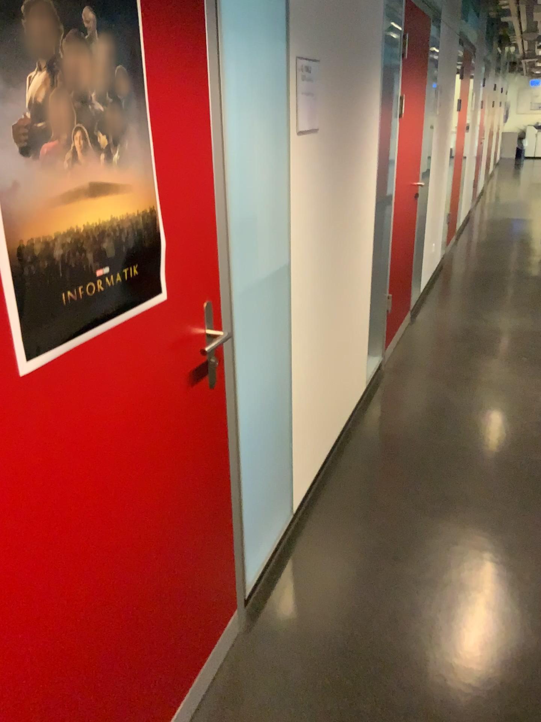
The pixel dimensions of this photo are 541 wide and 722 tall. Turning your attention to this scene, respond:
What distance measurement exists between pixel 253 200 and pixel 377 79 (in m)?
1.55

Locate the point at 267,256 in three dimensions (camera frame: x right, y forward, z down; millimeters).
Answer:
(-5, 1898, -304)

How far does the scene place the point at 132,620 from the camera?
134 centimetres

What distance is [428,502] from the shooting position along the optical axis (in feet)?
8.43

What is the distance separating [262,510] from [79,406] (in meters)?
1.18

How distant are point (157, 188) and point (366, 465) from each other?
2006mm

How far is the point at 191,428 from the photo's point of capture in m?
1.50

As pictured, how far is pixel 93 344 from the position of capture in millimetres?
1077

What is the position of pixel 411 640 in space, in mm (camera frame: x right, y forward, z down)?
(448, 1896, 905)

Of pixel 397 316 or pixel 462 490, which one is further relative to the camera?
pixel 397 316

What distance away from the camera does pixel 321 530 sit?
242 cm

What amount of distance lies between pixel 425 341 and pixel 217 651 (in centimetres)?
305

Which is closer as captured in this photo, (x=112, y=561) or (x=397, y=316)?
(x=112, y=561)

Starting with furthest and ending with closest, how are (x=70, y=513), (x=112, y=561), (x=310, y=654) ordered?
(x=310, y=654), (x=112, y=561), (x=70, y=513)

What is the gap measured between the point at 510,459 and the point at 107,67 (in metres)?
2.54

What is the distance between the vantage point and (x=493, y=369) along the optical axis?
3879mm

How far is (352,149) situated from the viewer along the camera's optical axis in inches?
103

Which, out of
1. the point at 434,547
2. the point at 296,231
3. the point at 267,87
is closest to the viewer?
the point at 267,87

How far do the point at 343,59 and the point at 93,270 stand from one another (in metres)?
1.64

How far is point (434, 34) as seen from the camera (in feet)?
14.4

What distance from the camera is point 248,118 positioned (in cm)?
162

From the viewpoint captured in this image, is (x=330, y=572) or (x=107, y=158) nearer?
(x=107, y=158)

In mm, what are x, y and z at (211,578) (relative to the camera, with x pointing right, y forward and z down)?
(-168, 1744, 653)
